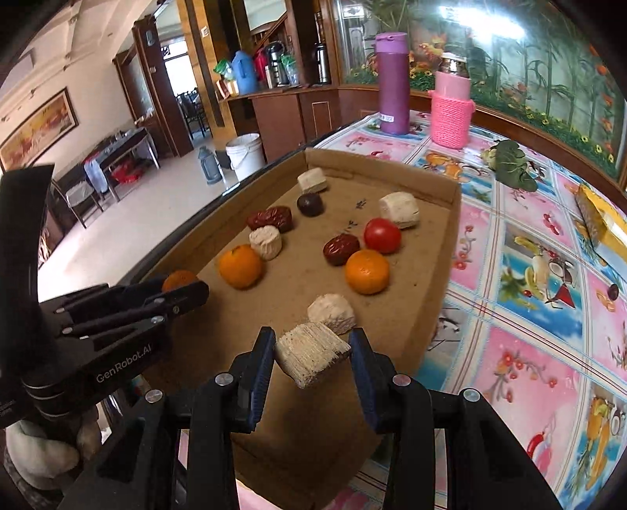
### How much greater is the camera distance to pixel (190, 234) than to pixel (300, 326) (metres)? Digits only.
0.09

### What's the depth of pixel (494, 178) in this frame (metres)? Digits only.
0.28

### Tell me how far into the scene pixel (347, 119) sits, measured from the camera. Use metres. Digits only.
1.27

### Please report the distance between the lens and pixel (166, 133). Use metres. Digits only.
2.68

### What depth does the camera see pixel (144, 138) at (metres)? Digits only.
2.52

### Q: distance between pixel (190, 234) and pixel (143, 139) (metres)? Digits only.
3.77

